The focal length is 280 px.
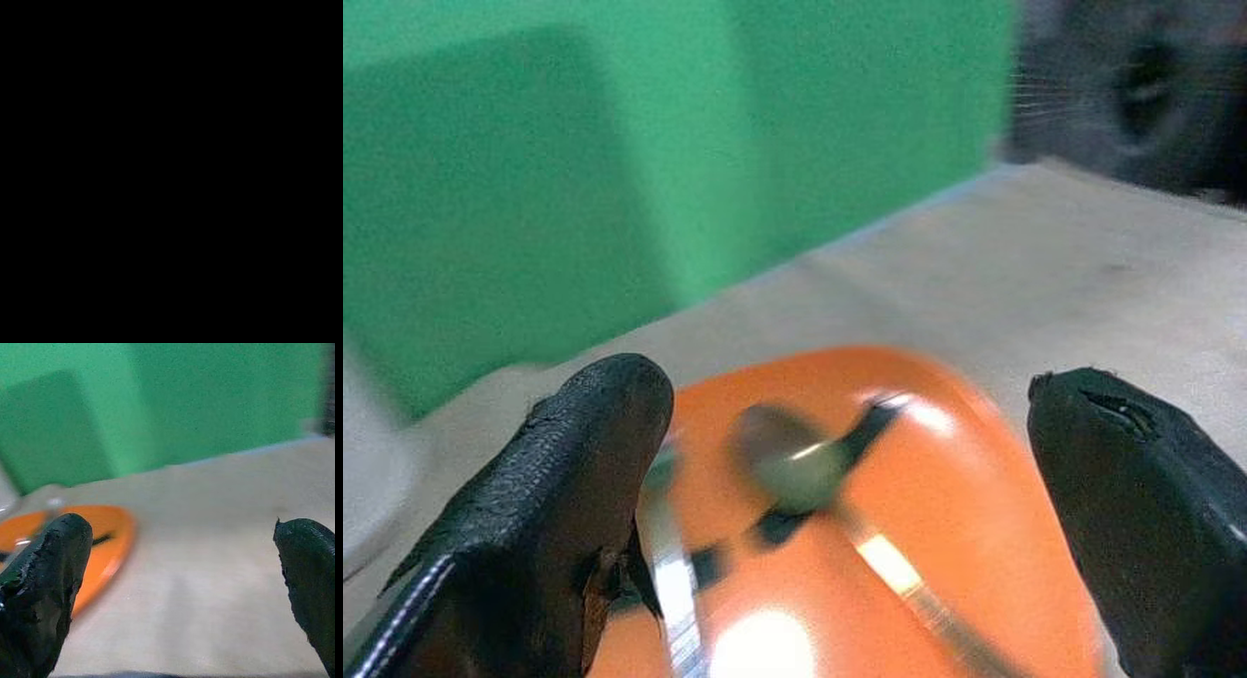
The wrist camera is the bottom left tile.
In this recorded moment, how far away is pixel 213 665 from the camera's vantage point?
0.18 m

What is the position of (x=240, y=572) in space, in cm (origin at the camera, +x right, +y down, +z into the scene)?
(6.3, 5.3, 24.5)

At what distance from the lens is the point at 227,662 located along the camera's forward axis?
184mm

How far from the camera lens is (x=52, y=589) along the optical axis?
0.221ft

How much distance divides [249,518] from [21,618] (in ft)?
0.90

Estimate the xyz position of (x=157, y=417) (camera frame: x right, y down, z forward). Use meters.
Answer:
(-0.016, -0.143, 0.432)

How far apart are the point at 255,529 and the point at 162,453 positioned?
22.8 centimetres

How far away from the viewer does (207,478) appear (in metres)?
0.41

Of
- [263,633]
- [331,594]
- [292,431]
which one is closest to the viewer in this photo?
[331,594]

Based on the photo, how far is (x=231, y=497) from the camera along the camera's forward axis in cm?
35.2

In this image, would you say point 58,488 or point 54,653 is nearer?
point 54,653

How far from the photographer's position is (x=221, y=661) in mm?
185

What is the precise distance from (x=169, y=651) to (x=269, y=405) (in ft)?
1.17

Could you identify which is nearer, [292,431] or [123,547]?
[123,547]

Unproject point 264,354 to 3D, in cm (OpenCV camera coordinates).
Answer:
(12.8, -20.6, 37.3)

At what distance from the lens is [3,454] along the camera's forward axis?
0.49 meters

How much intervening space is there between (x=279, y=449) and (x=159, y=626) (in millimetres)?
320

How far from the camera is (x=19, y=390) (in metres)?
0.43

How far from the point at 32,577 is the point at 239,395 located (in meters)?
0.41

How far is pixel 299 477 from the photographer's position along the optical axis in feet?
1.15

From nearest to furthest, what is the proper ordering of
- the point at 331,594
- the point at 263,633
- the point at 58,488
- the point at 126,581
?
the point at 331,594 < the point at 263,633 < the point at 126,581 < the point at 58,488

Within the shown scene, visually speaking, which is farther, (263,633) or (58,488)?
(58,488)

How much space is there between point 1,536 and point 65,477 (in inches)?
5.97
